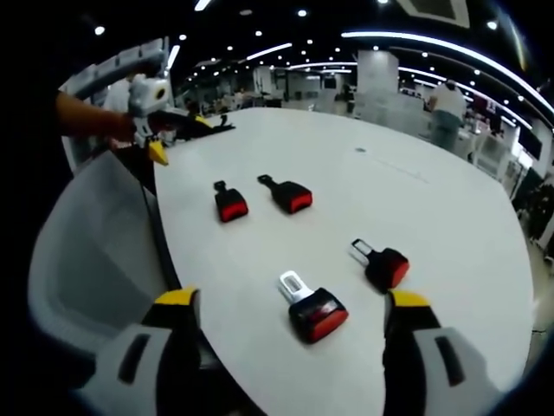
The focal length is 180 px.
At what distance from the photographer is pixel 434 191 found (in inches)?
13.94

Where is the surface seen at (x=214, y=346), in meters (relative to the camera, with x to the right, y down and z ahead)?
(-0.075, 0.145, 0.147)

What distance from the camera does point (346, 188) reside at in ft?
1.219

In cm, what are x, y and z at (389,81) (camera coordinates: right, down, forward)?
(301.8, -369.7, 349.2)

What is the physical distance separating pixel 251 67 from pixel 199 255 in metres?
6.986

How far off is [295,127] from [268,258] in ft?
2.454

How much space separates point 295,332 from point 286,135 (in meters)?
0.708

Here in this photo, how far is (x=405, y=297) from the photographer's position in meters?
0.081

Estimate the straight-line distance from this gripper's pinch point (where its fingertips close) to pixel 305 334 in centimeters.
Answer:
6.5

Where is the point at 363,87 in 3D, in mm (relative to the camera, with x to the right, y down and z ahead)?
(2334, -3644, 4042)

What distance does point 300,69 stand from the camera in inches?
194.56

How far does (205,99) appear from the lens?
493.9 centimetres

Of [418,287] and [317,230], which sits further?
[317,230]

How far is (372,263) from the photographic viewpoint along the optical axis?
7.81 inches

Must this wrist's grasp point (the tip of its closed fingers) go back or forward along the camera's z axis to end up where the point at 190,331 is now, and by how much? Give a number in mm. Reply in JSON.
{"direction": "back", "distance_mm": 54}

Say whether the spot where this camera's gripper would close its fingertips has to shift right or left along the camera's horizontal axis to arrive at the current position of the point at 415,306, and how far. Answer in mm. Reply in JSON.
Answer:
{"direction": "right", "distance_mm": 69}

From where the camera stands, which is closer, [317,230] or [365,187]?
[317,230]

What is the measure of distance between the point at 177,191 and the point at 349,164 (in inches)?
18.17

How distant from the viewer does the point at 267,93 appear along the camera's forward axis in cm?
530.1

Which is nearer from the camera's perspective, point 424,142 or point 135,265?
point 135,265

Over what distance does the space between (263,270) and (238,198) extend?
5.36 inches

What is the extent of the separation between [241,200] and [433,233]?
1.170 ft

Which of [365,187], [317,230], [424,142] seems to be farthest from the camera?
[424,142]

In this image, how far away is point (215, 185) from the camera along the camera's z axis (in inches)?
15.70

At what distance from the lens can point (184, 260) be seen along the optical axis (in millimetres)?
241

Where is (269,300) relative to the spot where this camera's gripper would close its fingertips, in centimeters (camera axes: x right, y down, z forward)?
(-2.0, 4.1, 6.9)

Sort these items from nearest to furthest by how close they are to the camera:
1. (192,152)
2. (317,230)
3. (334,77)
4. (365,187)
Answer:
(317,230)
(365,187)
(192,152)
(334,77)
